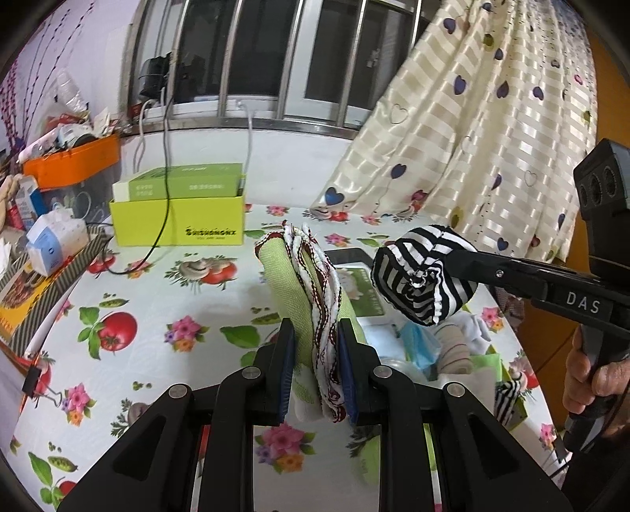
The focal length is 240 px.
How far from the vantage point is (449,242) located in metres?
0.146

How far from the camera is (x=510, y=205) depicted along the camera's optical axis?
0.594 metres

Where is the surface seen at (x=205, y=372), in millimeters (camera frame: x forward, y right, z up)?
(229, -118, -119)

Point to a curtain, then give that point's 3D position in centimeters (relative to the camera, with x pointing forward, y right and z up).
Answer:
(492, 138), at (45.0, 48.3, 33.9)

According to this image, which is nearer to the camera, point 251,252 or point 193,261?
point 193,261

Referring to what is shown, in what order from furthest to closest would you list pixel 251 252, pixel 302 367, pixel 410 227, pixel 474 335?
1. pixel 410 227
2. pixel 251 252
3. pixel 474 335
4. pixel 302 367

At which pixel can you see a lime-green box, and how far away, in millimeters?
(177, 225), 384 millimeters

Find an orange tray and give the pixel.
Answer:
(71, 162)

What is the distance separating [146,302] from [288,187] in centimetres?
42.1

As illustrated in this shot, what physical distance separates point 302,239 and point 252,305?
21.6cm

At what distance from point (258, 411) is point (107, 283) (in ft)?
1.292

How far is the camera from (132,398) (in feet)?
0.576

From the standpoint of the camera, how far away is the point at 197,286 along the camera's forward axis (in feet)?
1.099

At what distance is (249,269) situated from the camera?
387mm

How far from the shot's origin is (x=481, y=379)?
20.2 cm

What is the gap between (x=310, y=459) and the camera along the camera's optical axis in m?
0.172

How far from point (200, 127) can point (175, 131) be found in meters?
0.066

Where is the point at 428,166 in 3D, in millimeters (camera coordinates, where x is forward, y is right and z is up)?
(511, 282, 239)

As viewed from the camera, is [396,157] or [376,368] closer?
[376,368]

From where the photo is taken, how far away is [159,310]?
0.926ft
